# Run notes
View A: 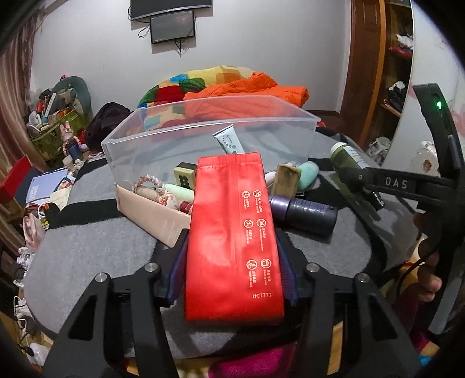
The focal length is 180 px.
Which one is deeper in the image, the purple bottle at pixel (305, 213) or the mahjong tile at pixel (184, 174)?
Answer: The mahjong tile
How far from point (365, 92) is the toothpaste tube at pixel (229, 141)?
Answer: 90.3 in
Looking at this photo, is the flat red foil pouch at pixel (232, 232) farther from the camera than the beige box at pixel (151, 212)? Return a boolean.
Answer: False
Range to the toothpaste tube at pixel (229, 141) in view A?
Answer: 6.9 in
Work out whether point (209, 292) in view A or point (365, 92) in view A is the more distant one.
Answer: Point (365, 92) in view A
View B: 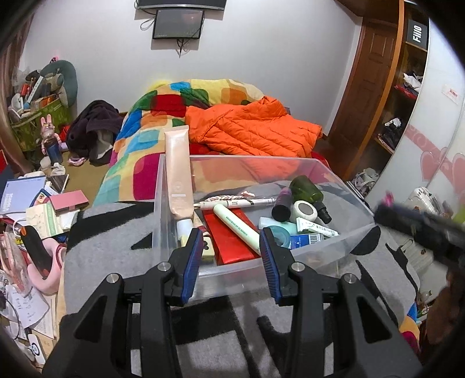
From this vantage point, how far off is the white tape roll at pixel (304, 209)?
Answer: 9.7 in
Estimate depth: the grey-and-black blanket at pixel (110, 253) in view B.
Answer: 6.4 in
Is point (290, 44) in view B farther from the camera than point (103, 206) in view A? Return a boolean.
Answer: True
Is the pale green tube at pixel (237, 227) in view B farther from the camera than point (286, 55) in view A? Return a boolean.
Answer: False
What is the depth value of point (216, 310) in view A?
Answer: 2.9 in
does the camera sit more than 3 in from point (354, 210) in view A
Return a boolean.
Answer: True
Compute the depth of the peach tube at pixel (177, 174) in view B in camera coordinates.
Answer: 7.9 in
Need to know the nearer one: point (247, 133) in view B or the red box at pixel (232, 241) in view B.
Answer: The red box at pixel (232, 241) in view B
